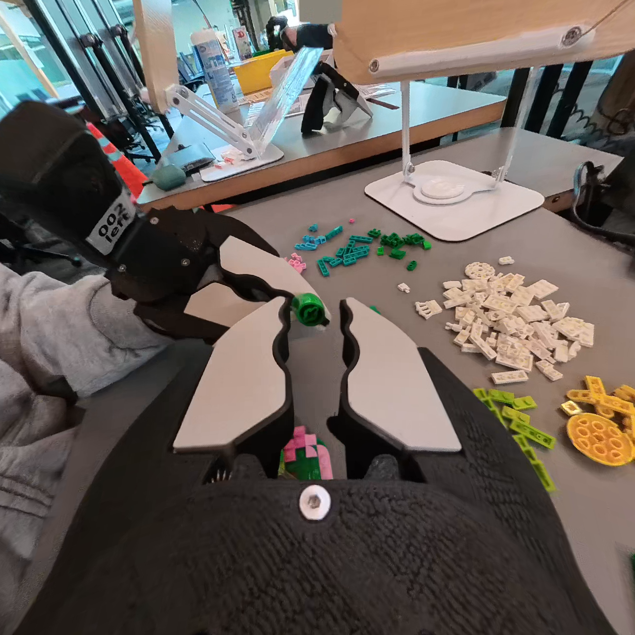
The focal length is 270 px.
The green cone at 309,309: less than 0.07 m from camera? no
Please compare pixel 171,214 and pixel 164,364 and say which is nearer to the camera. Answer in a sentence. Of pixel 171,214 and pixel 164,364, nearest the camera position is pixel 171,214.
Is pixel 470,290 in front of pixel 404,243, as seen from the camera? yes
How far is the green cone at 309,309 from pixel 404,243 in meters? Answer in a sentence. As the crow flies, the green cone at 309,309 to pixel 404,243 is 0.254 m.
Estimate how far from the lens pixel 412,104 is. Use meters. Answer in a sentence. The z-distance from the camera to pixel 412,104 is 0.616 m.
